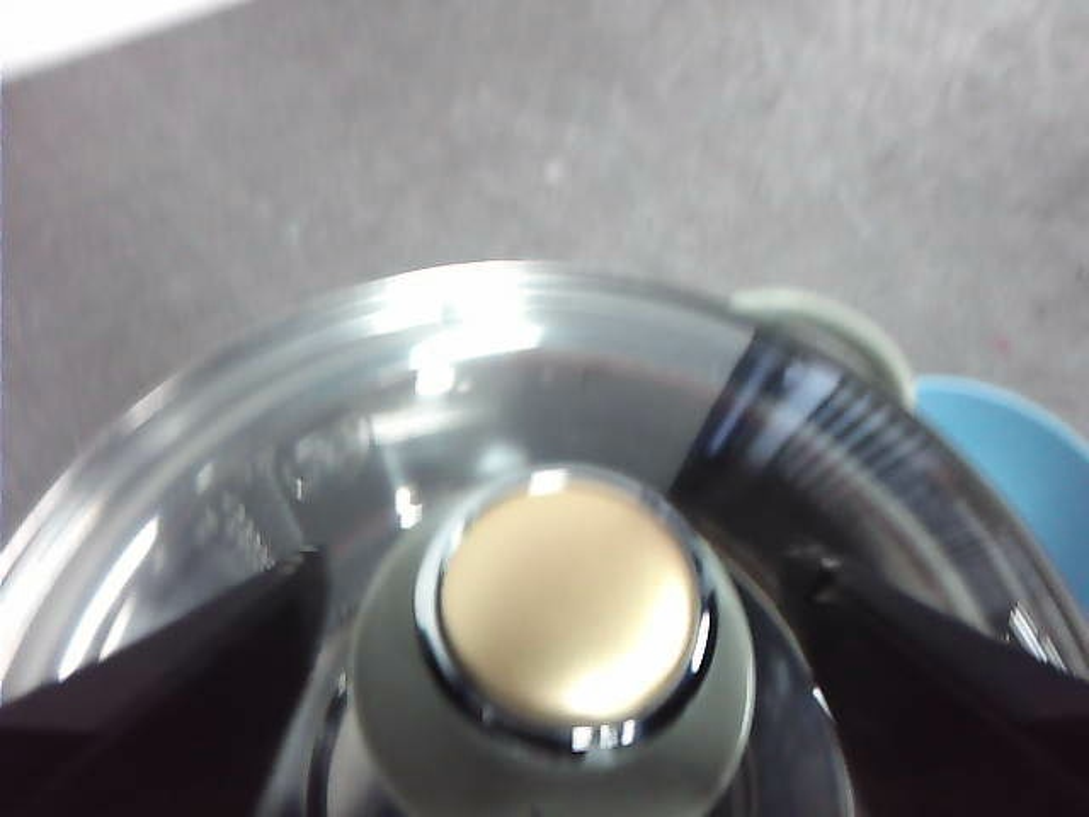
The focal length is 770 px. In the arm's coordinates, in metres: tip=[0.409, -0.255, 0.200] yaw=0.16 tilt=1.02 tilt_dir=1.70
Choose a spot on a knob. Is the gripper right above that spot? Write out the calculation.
Knob: at (570, 615)
Where the gripper would land: (556, 565)
Error right in the picture ≈ 0.002 m
Error up in the picture ≈ -0.012 m
Picture right, in the arm's axes = (cos(yaw), sin(yaw)) = (cos(0.16), sin(0.16)) = (0.987, 0.159)
Picture up, in the arm's axes = (-sin(yaw), cos(yaw)) = (-0.159, 0.987)
Move = error right * picture right + error up * picture up = 0.002 * (0.987, 0.159) + (-0.012) * (-0.159, 0.987) = (0.004, -0.012) m
Goal = tip + move = (0.409, -0.255) + (0.004, -0.012) = (0.413, -0.267) m
Length of the move = sqrt(0.004^2 + (-0.012)^2) = 0.013 m
Lined up (within 0.02 m)? 0.013 < 0.02, so yes
